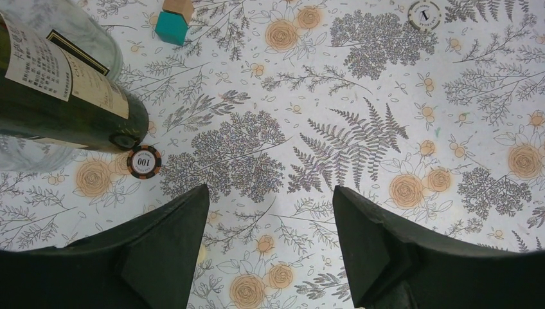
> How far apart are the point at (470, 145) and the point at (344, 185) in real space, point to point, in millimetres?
about 158 mm
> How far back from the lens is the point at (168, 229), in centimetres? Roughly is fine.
about 9 cm
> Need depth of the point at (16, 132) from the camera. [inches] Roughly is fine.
about 7 in
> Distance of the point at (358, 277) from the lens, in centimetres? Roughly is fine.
about 11 cm
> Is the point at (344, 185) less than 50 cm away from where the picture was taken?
yes
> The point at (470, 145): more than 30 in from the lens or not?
no
